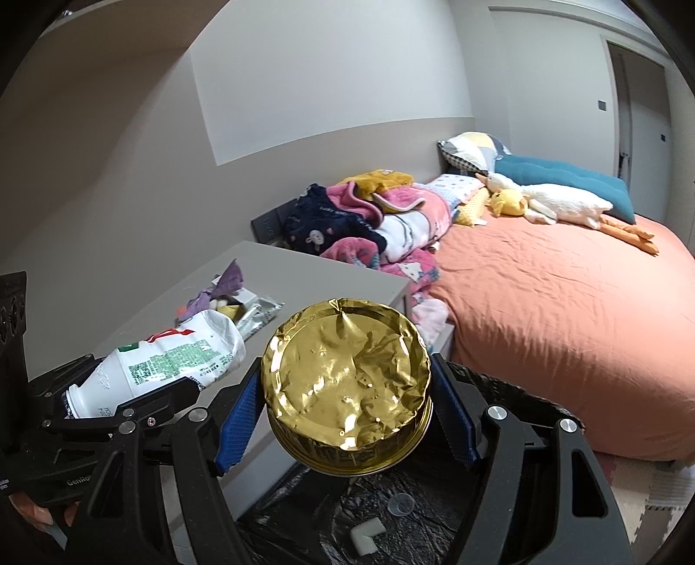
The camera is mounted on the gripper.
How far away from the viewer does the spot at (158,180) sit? roughly 0.449 meters
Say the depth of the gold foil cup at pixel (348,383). roughly 0.097 meters
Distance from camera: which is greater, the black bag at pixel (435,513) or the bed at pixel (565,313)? the bed
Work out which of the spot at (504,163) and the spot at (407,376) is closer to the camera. the spot at (407,376)
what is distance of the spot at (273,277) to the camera roughly 0.477 meters
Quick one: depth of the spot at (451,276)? roughly 0.821 meters
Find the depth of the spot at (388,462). roughly 0.094 meters
